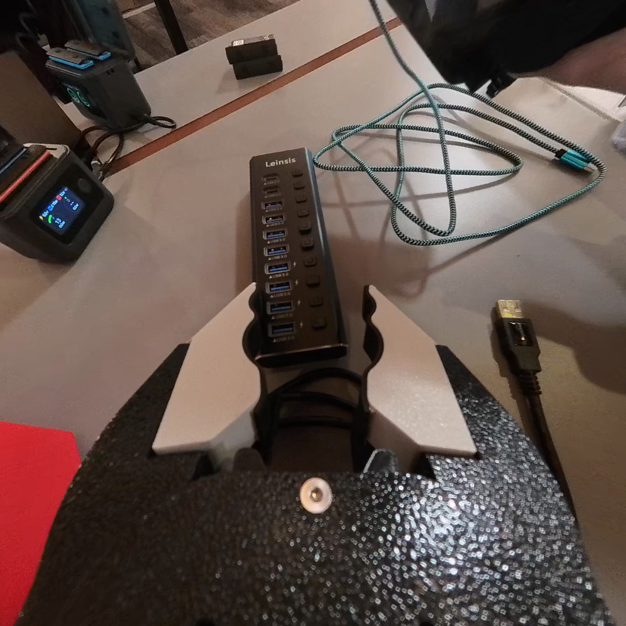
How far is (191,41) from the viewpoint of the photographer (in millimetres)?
2055

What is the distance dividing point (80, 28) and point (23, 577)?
0.43m

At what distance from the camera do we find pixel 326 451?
13.7 cm

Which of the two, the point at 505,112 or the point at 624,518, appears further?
the point at 505,112

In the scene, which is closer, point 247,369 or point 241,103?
point 247,369

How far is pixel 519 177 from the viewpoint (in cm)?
20.5

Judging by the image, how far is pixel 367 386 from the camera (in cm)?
7.6

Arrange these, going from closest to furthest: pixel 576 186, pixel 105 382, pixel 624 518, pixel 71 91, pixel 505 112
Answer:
pixel 624 518
pixel 105 382
pixel 576 186
pixel 505 112
pixel 71 91

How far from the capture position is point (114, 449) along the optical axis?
0.06 metres

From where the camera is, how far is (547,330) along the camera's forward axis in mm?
153

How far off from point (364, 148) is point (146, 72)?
325mm

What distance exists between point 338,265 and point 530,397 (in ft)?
0.43

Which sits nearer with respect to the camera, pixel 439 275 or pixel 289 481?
pixel 289 481

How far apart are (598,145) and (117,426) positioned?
1.157 ft

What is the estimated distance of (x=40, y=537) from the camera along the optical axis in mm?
102

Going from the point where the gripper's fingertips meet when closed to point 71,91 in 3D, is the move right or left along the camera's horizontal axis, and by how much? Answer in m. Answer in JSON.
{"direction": "left", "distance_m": 0.244}

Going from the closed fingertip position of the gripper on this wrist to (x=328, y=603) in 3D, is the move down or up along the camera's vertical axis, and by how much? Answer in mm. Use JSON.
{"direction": "down", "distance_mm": 57}

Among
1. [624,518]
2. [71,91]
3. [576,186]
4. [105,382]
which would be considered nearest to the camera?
[624,518]

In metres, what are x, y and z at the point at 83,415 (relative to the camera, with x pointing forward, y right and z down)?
(0.156, -0.136, 0.061)

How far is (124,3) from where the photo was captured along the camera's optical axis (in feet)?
7.86

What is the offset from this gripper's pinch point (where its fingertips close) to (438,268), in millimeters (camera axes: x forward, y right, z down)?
(25, 84, -15)

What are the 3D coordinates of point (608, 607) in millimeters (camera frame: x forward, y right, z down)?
(104, 116, 116)

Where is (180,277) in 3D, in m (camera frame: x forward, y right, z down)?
(0.194, -0.098, -0.026)

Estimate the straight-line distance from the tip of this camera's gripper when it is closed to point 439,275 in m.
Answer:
0.09

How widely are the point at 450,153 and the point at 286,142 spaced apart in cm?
14.8

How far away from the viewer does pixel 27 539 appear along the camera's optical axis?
0.321 ft

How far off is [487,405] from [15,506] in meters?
0.17
